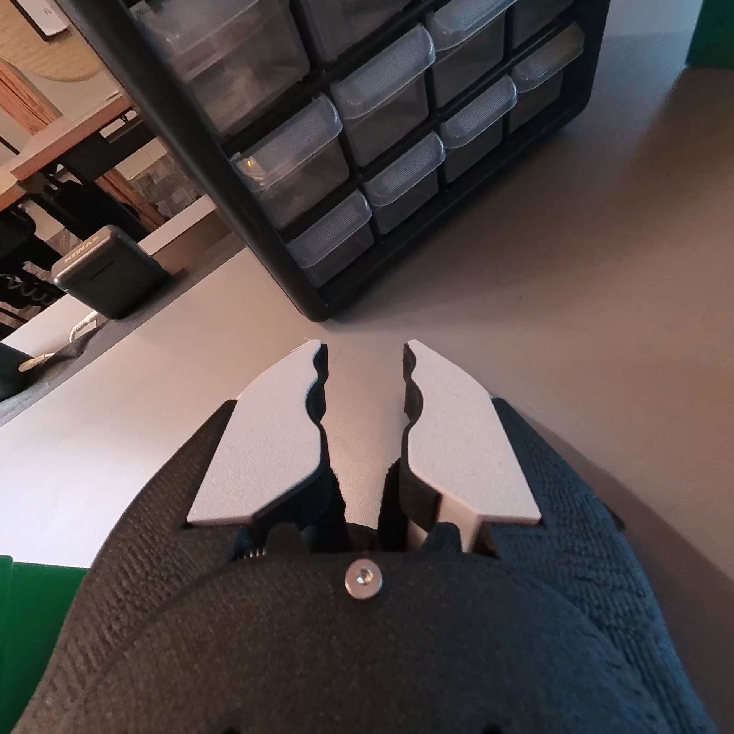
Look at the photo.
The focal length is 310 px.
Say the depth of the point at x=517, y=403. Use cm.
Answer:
14.8
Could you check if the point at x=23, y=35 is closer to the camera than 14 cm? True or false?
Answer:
False
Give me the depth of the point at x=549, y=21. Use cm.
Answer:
18.7
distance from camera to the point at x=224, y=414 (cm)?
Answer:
8.8
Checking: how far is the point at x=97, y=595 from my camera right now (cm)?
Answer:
5.1
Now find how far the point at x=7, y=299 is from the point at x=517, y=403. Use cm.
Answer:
189.3
